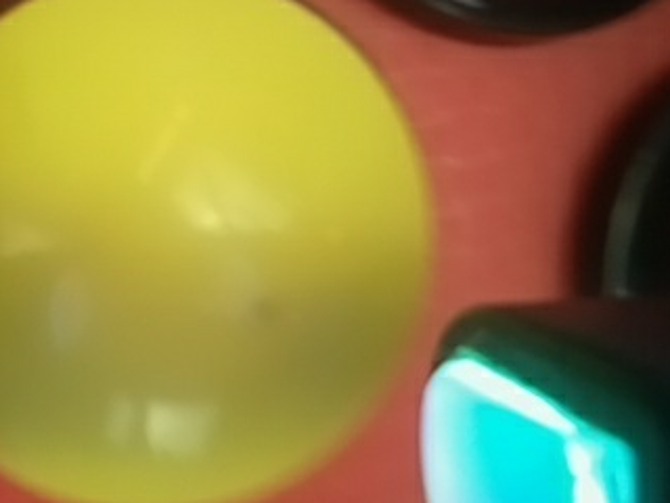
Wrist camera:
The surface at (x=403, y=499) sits 0.13 metres from the camera.
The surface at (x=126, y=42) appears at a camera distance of 0.08 metres.
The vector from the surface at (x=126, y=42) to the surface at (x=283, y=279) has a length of 0.03 metres.
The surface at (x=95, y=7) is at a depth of 0.08 metres.
